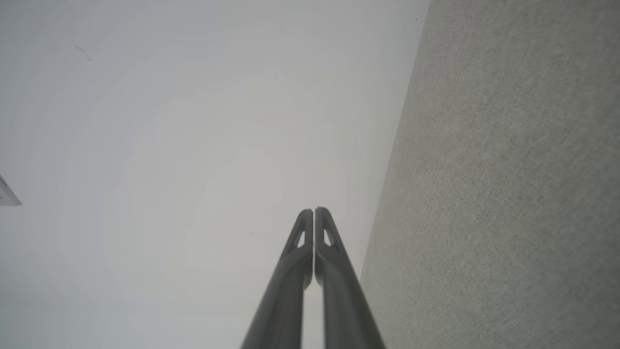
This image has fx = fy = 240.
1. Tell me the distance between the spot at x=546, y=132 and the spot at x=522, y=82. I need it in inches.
1.6 inches.
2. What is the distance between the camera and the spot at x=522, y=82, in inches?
5.9 inches.
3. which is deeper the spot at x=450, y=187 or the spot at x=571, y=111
The spot at x=450, y=187.
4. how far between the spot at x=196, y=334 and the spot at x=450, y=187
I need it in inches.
36.5 inches.
